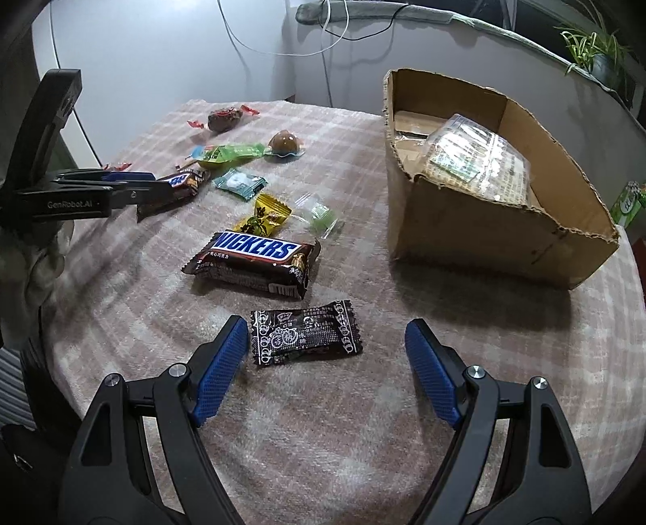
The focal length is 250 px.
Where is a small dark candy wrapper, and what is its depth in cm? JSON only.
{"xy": [281, 334], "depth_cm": 11.1}
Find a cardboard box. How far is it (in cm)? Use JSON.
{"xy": [424, 101], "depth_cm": 25.3}
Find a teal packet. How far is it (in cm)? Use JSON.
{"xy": [234, 181], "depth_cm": 19.1}
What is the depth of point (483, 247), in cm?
10.5
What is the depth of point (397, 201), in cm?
11.1
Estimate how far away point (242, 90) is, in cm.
50.3
